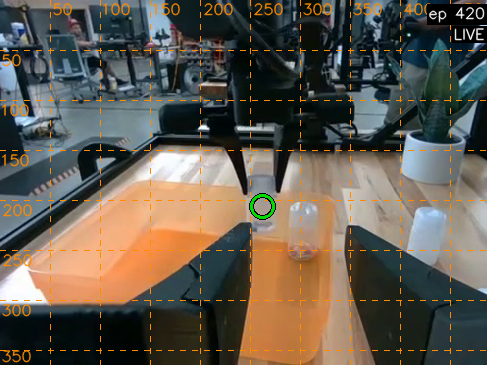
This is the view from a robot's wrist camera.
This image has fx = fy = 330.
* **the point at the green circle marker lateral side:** left
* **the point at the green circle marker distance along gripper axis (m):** 0.24
